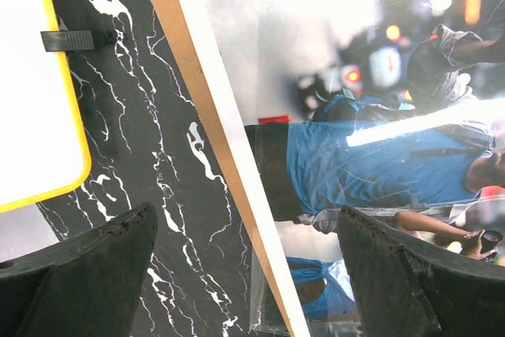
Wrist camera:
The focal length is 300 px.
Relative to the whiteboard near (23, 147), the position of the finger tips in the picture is lower.
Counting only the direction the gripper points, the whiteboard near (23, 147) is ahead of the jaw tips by 73 millimeters.
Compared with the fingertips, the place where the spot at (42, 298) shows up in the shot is lower.
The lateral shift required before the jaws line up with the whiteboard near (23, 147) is 166 millimeters to the left.
